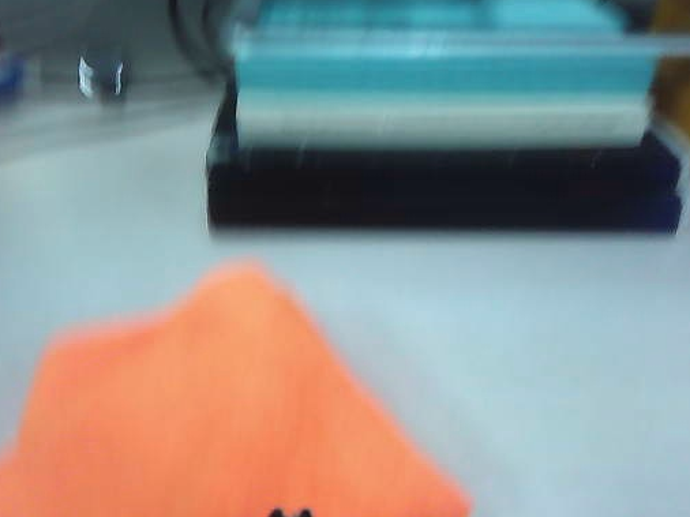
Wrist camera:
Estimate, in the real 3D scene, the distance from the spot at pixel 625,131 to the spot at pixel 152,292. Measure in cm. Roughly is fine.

30 cm

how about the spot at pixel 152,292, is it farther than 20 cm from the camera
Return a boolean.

true

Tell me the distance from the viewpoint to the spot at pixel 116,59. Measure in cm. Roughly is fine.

59 cm

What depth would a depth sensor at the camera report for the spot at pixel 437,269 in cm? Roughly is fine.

36 cm

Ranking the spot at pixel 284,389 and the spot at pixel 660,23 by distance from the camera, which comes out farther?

the spot at pixel 660,23

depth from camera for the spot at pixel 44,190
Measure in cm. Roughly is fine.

43 cm

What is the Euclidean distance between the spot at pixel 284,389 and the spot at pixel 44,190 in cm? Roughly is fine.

30 cm

